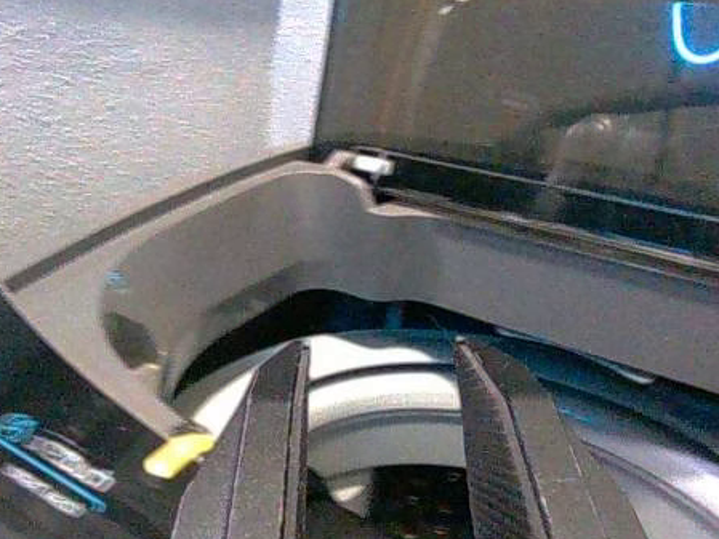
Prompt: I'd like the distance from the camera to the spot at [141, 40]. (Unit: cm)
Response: Depth: 48.9 cm.

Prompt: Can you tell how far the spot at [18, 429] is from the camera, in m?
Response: The depth is 0.191 m.

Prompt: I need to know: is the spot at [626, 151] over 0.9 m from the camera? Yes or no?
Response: no

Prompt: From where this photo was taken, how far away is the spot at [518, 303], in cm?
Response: 42.5 cm, roughly.

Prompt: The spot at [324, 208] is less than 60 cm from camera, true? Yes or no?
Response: yes

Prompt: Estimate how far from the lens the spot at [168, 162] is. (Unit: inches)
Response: Roughly 21.8 in.

